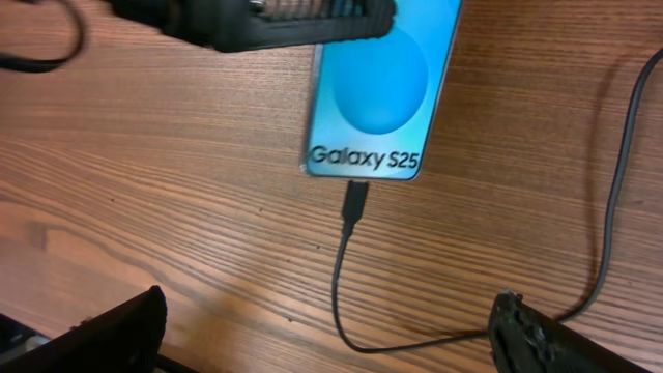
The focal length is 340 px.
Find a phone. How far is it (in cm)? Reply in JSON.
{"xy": [378, 76], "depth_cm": 15.9}
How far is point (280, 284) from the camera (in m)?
0.32
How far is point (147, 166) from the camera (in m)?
0.36
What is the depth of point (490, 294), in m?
0.25
